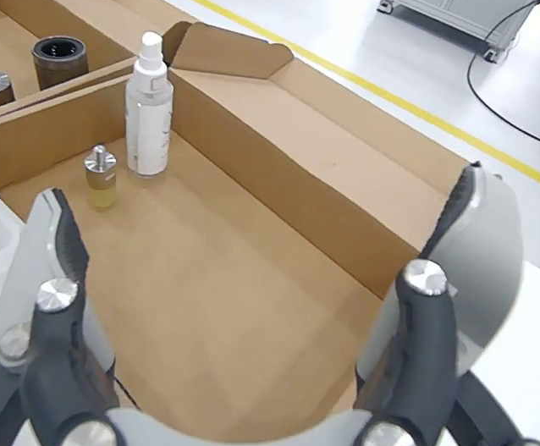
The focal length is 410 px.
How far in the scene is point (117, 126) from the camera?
0.407 meters

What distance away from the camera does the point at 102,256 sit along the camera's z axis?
333 mm

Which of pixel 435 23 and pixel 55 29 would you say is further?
pixel 435 23

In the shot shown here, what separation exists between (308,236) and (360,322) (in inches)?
3.55

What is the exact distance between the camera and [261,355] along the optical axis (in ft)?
1.031

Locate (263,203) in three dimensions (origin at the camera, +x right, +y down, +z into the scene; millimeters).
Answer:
(-9, -19, 410)

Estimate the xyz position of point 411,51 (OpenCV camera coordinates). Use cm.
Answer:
(86.6, -105.5, 240.1)

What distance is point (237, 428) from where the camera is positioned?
27.9cm

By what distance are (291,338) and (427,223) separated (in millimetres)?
171

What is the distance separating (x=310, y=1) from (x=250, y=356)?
2847 mm

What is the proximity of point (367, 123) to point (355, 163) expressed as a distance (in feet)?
0.498

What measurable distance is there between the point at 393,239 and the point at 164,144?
22.3 centimetres

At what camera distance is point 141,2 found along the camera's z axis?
66.0 cm

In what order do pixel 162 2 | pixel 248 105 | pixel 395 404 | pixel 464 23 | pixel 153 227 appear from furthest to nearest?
pixel 464 23 > pixel 162 2 > pixel 248 105 > pixel 153 227 > pixel 395 404

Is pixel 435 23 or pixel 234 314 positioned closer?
pixel 234 314

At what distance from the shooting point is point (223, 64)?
476mm

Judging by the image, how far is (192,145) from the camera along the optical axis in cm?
43.8

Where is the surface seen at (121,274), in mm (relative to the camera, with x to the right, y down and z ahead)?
(-121, 42, 328)

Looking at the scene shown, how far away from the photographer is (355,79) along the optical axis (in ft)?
6.493

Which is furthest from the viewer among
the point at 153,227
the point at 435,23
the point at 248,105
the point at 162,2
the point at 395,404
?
the point at 435,23

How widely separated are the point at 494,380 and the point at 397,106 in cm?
174.2

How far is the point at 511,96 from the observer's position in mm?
2250

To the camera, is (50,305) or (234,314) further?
(234,314)
